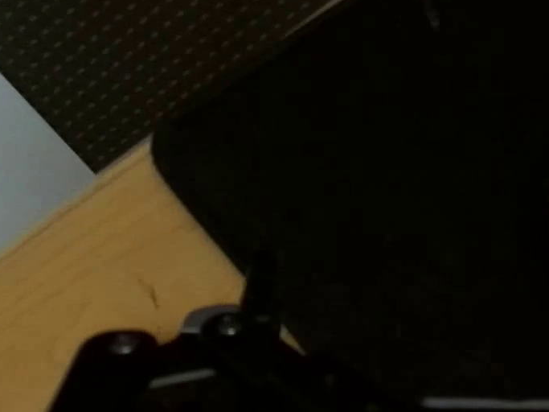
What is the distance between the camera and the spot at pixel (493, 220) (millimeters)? 188 mm.
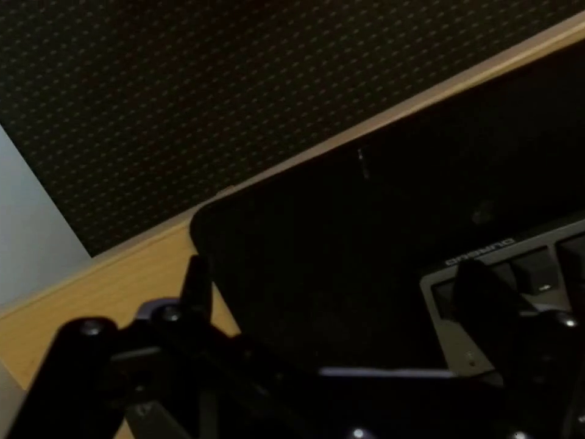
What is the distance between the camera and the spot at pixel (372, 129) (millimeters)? 226 mm.
